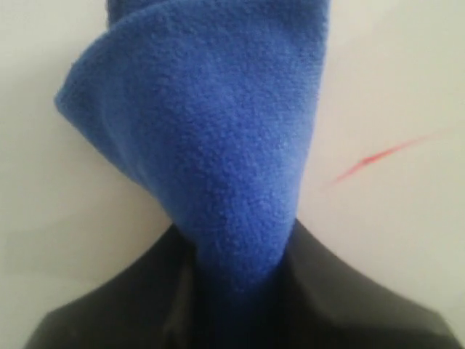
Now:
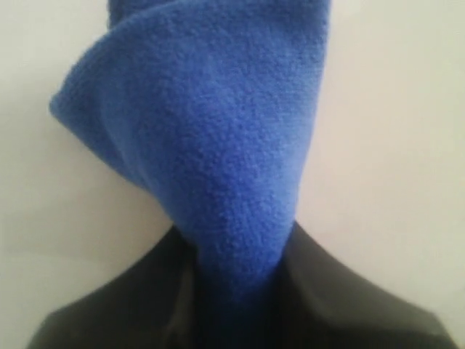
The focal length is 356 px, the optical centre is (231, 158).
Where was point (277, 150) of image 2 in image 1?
moved
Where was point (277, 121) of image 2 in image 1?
moved
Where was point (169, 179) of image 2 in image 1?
moved
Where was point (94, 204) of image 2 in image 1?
hidden
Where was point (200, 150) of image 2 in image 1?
moved
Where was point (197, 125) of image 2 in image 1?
moved
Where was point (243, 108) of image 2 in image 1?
moved
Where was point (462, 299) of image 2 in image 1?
out of view
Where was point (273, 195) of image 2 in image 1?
moved
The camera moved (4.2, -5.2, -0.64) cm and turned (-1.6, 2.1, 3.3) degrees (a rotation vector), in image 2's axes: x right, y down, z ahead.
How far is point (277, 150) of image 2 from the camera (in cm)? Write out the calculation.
Same point in image 1: it moved, so can't triangulate
Depth by eye: about 9.1 cm
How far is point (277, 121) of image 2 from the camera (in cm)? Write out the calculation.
Same point in image 1: it moved, so can't triangulate
Depth by eye: about 9.0 cm
